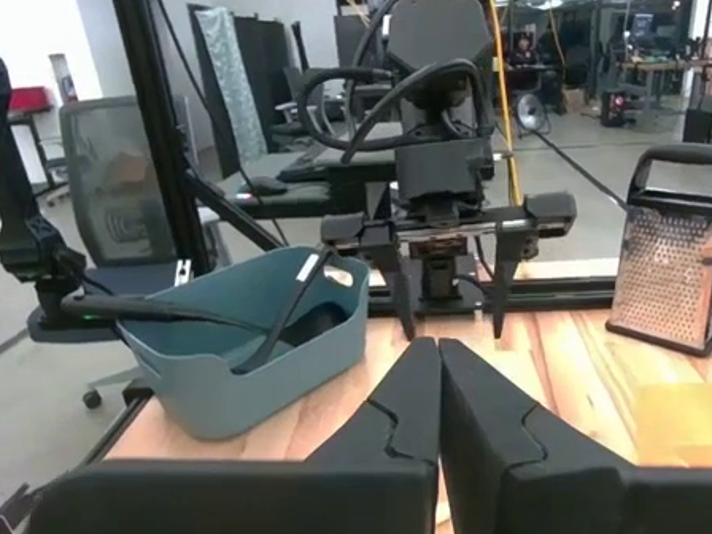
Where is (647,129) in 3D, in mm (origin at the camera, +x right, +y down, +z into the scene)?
(3511, -1656, 5938)

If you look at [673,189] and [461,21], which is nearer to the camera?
[461,21]

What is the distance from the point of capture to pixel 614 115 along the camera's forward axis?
19.824 feet

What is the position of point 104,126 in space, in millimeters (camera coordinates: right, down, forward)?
(-901, -505, 1918)

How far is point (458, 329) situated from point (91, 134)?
1.724m

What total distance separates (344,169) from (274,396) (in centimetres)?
72.9

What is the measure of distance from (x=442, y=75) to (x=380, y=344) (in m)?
0.443

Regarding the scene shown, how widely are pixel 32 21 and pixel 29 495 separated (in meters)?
6.208

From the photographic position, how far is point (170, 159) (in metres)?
0.722

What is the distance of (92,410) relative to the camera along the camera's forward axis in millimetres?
2094

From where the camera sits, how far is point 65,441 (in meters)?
1.947

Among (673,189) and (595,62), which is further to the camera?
(595,62)

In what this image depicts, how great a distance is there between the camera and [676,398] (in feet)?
1.491

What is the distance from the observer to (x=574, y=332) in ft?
2.212

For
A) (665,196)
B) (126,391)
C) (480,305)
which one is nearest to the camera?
(665,196)

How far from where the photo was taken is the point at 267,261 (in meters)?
0.721

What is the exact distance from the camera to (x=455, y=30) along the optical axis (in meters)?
0.328

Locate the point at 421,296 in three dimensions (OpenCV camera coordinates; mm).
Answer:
(100, 44, 767)

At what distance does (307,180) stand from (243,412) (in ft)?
2.862

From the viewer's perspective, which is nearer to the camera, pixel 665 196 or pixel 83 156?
pixel 665 196

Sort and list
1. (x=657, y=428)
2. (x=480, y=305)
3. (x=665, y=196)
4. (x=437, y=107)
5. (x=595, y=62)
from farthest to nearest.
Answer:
(x=595, y=62)
(x=480, y=305)
(x=665, y=196)
(x=657, y=428)
(x=437, y=107)

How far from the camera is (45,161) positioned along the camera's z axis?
5.537 meters

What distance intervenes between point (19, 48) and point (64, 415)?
4.856 metres
